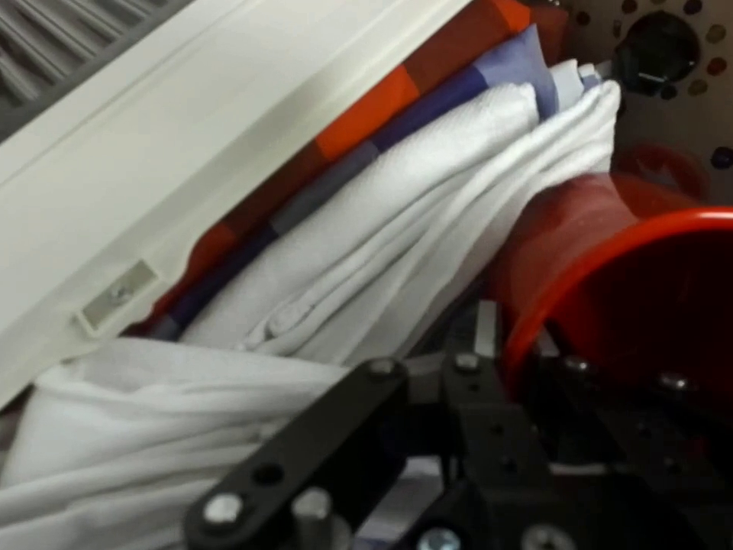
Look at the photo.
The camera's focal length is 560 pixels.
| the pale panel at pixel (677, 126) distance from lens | 22.6 centimetres |
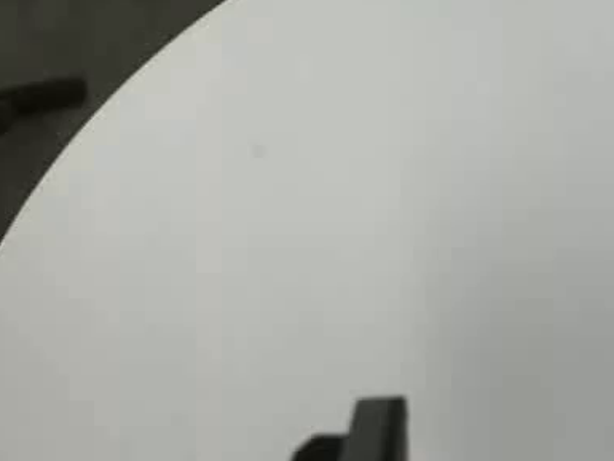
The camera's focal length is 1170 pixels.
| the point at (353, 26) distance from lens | 54.6 centimetres |
